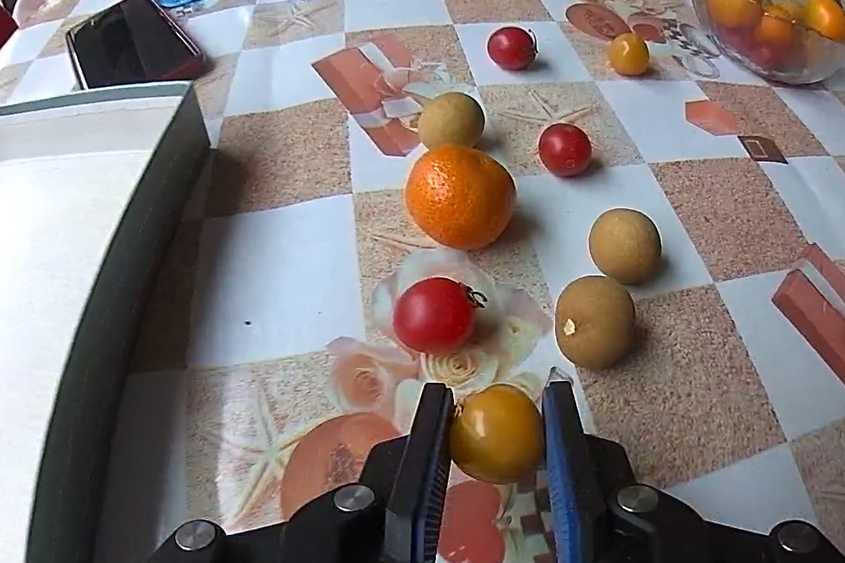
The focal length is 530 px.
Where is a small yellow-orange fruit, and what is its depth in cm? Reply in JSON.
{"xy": [496, 433], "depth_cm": 10.9}
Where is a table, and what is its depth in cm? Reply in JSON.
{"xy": [290, 270], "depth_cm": 17.7}
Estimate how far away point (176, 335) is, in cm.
15.6
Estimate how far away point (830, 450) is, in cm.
15.1
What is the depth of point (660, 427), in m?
0.15
